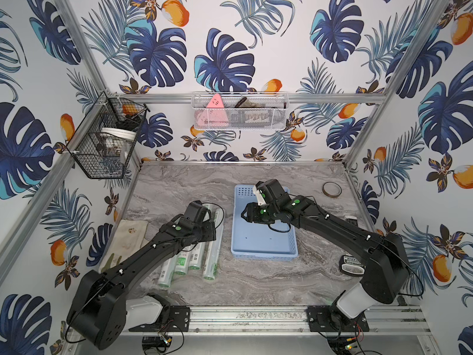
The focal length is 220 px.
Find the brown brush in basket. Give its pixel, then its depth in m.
(243, 103), 0.923 m
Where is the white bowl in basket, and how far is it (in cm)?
(125, 133), 81.6 cm
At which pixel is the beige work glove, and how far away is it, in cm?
(129, 234), 96.6 cm
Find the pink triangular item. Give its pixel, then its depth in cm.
(216, 101), 90.0 cm
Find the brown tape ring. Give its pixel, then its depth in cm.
(328, 194), 110.2 cm
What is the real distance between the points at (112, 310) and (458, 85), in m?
1.068
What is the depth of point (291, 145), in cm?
119.3
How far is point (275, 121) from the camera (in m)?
0.905
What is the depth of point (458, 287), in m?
0.648
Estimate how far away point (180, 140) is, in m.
1.168
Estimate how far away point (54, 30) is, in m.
0.692
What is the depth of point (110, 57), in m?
0.840
